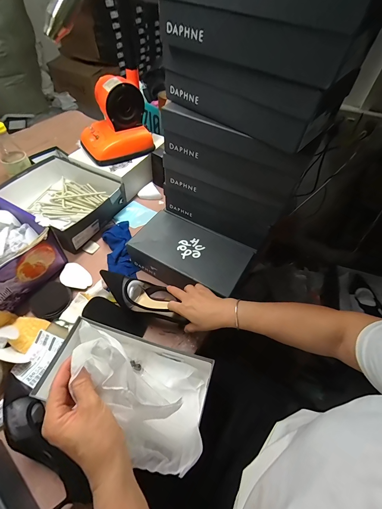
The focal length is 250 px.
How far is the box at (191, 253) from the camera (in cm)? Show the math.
Edge pixels: (134, 235), (239, 280)
Actual size ≈ 31.0 cm
Size in pixels = sqrt((239 - 134)^2 + (280 - 235)^2) = 114 px
Depth = focal length * actual size / size in pixels = 250 * 31.0 / 114 = 68.0 cm
